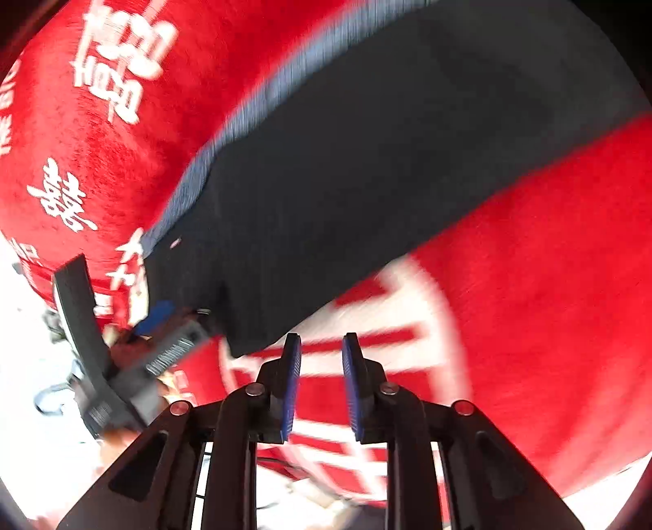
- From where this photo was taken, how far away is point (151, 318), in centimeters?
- Roughly 21.1 cm.
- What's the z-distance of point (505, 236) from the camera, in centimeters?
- It's 12.6 cm away.
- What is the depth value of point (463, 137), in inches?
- Estimated at 5.1 in.
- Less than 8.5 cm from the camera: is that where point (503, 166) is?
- No.
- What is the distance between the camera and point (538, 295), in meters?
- Somewhere near 0.115 m.
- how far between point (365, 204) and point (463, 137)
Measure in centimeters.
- 8.7 cm or so.
